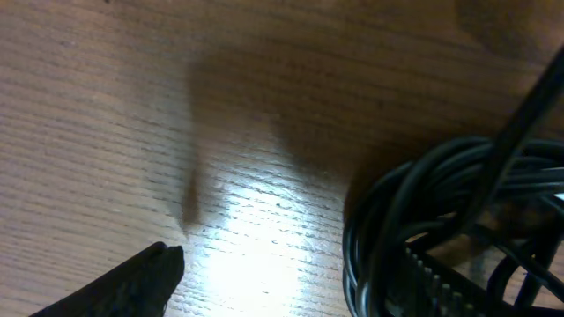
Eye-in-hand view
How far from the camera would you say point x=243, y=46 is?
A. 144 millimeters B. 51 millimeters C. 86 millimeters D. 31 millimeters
C
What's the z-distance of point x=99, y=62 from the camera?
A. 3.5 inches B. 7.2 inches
A
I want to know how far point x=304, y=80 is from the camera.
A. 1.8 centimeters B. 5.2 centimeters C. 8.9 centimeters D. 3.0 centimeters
C
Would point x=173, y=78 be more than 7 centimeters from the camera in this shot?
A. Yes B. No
A
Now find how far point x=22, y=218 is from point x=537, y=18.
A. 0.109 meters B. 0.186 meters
B
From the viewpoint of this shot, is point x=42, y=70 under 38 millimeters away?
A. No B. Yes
A
